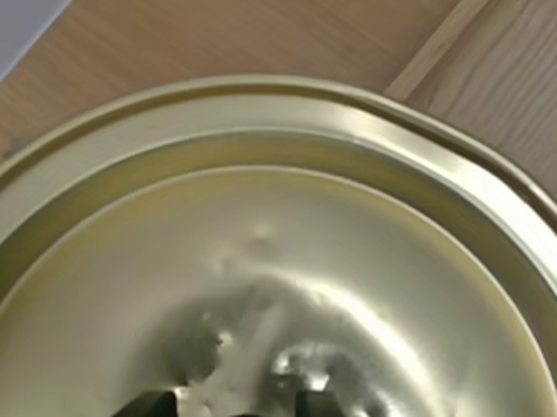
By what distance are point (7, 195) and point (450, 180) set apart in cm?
9.7

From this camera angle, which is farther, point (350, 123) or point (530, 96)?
point (530, 96)

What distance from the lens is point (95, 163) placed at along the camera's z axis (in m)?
0.147

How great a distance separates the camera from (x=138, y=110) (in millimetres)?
149

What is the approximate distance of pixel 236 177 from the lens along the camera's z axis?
0.496 ft

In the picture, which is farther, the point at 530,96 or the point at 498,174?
the point at 530,96

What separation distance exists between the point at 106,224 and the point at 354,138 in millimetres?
59

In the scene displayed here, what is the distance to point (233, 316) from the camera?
0.481ft

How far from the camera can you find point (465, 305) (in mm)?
144

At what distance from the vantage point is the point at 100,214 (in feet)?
0.495

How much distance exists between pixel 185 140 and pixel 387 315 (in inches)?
2.34

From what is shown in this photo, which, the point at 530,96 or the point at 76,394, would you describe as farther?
the point at 530,96

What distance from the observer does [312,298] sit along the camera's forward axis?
146mm

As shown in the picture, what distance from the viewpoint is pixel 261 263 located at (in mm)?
148

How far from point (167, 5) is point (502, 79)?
148mm

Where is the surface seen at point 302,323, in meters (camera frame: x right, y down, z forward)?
(0.005, 0.026, 0.145)

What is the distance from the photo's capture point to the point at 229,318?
147 mm

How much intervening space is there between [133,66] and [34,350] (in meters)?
0.175

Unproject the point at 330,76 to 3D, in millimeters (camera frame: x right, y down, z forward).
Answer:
(22, -55, 278)

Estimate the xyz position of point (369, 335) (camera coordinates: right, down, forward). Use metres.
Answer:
(0.020, 0.028, 0.144)
